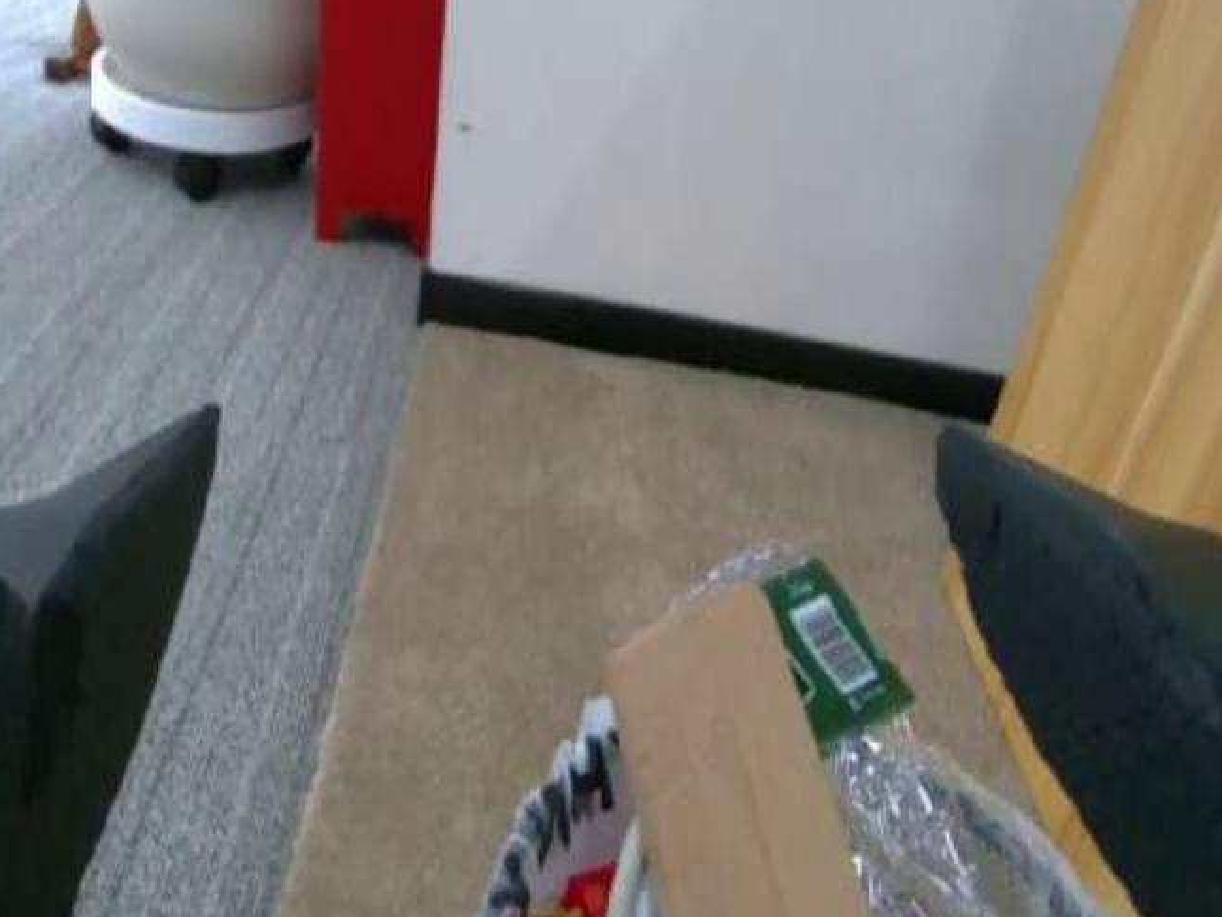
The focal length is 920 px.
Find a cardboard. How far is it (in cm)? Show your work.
Location: (762, 902)
Endpoints: (652, 872), (837, 814)
Size in pixels = sqrt((837 - 652)^2 + (872 - 814)^2) = 194 px
Physical size ≈ 5.9 cm
Distance from the camera = focal length * physical size / size in pixels = 920 * 5.9 / 194 = 28.0 cm
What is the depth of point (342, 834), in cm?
62.0
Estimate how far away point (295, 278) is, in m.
1.181
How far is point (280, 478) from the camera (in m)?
0.885
